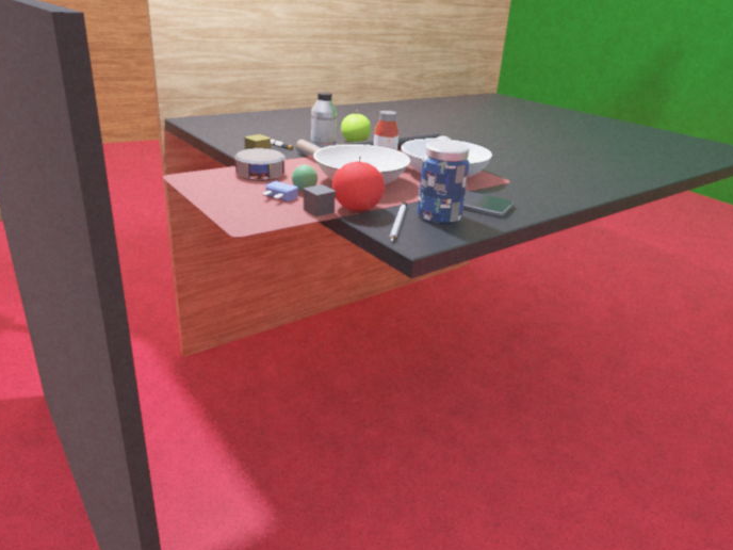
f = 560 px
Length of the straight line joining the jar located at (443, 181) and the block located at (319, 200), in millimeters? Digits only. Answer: 179
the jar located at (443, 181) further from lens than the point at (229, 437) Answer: No
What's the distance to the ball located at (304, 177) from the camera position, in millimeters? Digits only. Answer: 881
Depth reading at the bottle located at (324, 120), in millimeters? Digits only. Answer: 1128
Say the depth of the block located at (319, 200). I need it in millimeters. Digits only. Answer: 804
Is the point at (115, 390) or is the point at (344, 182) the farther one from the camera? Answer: point at (344, 182)
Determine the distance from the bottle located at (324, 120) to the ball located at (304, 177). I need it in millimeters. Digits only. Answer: 294
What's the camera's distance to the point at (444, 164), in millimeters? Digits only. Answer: 774
